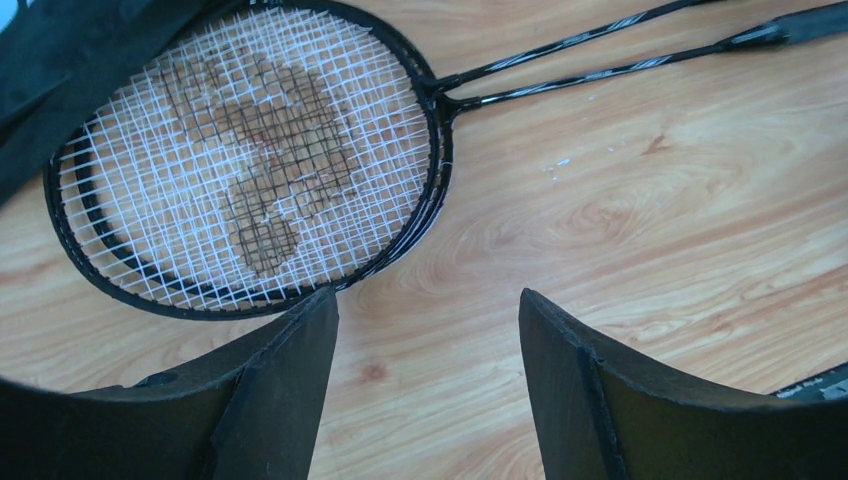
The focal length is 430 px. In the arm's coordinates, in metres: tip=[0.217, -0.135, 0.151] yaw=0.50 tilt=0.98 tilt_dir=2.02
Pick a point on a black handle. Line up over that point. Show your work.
Black handle: at (814, 24)
Where the gripper would land: (410, 288)
Gap right in the picture ≈ 0.293 m
Gap up in the picture ≈ 0.198 m
Picture right, in the arm's axes = (cos(yaw), sin(yaw)) = (cos(0.50), sin(0.50)) = (0.878, 0.479)
Picture up, in the arm's axes = (-sin(yaw), cos(yaw)) = (-0.479, 0.878)
Move = gap right · picture right + gap up · picture up = 0.293 · (0.878, 0.479) + 0.198 · (-0.479, 0.878) = (0.162, 0.314) m
Goal = tip + move = (0.217, -0.135) + (0.162, 0.314) = (0.379, 0.179) m
Length of the move = √(0.162² + 0.314²) = 0.353 m
Lined up already (within 0.02 m)? 0.353 ≥ 0.02, so no
